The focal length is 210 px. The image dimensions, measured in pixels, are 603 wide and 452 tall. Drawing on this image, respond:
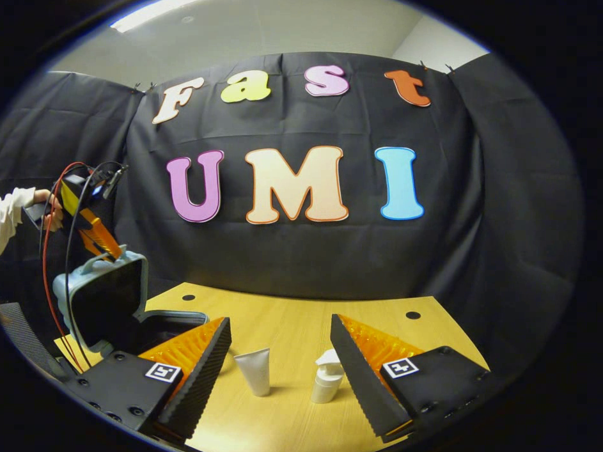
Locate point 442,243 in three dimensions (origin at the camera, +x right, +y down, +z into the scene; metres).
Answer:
(0.587, 0.078, 0.701)

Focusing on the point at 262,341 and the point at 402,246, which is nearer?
the point at 262,341

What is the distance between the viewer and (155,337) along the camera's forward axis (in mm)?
410

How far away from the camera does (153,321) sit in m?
0.454

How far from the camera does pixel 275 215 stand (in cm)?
75.8

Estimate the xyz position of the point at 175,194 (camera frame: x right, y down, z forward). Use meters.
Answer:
(-0.552, -0.166, 0.770)

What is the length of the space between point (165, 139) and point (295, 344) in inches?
44.67

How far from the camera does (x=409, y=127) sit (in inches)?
27.18

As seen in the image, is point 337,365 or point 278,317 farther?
point 278,317

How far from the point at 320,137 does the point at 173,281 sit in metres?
1.028

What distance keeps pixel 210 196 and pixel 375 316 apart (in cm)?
82.0

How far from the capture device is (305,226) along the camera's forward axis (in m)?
0.751

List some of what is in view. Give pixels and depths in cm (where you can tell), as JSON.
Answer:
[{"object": "tabletop", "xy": [286, 314], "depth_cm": 68.1}, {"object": "lid", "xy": [104, 302]}]

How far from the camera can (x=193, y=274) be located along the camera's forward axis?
84.2cm

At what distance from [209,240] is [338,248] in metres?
0.528

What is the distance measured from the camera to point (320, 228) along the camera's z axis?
74.6 centimetres

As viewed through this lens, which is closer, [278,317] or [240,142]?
[278,317]

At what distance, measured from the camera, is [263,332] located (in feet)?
1.844
